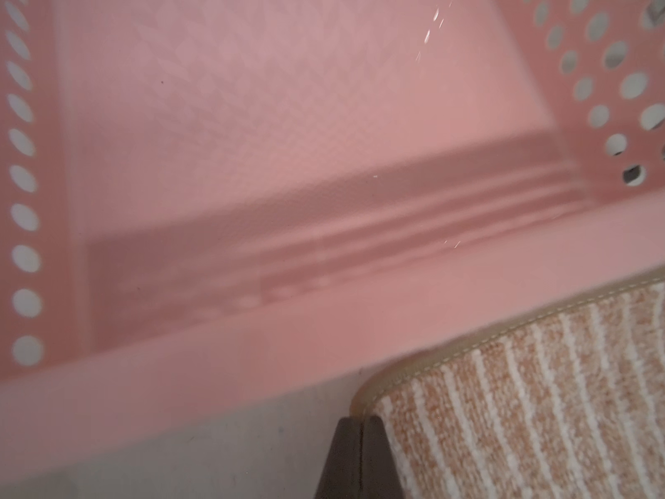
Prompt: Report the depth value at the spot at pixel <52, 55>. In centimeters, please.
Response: 12.5 centimeters

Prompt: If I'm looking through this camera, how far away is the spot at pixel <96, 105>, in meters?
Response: 0.125 meters

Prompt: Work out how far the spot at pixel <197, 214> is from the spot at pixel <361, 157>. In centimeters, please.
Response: 7.7 centimeters

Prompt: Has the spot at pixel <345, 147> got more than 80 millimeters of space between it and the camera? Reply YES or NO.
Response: YES

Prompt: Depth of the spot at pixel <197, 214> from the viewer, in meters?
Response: 0.118 meters

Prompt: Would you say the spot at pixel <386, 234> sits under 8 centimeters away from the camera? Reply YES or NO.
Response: NO

